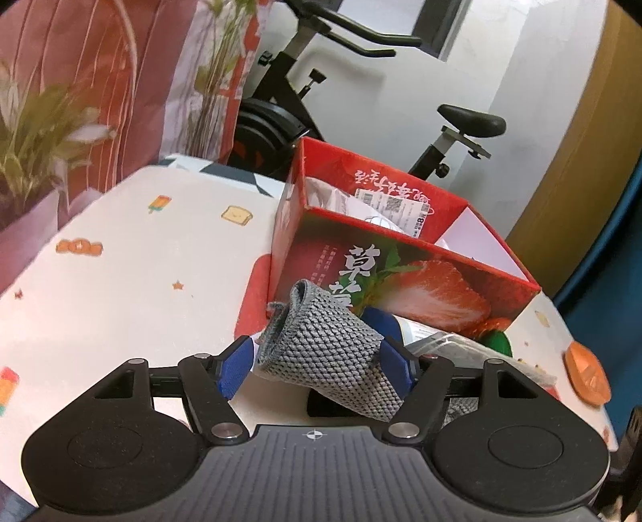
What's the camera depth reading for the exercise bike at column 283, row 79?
Around 31.7 inches
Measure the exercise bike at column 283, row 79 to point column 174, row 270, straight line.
Around 31.0 inches
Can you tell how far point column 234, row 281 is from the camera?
Around 12.6 inches
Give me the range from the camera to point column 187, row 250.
Around 13.0 inches
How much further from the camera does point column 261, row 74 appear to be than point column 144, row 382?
Around 29.5 inches
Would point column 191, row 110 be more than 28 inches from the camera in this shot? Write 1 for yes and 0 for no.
0
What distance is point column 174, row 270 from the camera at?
Around 11.8 inches
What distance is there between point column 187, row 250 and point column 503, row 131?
Around 38.0 inches
